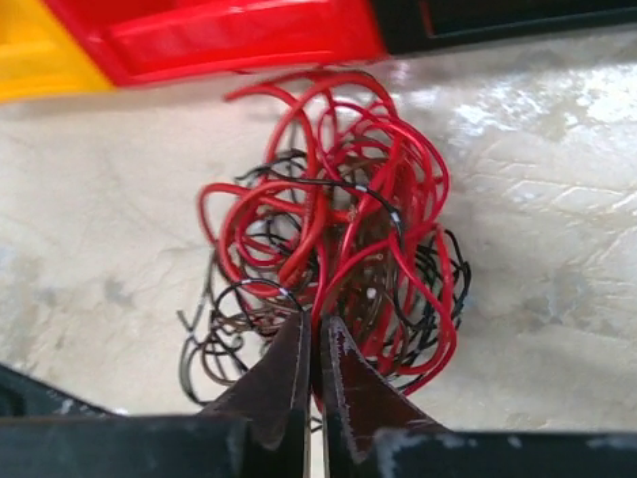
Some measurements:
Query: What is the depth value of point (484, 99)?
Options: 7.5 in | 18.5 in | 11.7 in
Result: 7.5 in
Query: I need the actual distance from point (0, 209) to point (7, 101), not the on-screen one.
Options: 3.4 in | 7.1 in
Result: 3.4 in
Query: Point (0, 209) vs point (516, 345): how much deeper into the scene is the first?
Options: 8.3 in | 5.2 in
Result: 5.2 in
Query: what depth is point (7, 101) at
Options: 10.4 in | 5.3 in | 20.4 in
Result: 10.4 in
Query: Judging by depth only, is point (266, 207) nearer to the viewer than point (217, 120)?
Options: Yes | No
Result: Yes
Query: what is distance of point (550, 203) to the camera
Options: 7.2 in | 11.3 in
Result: 7.2 in
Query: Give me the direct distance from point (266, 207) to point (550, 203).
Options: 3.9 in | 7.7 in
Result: 3.9 in
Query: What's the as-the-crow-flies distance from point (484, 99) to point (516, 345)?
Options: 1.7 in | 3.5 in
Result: 3.5 in
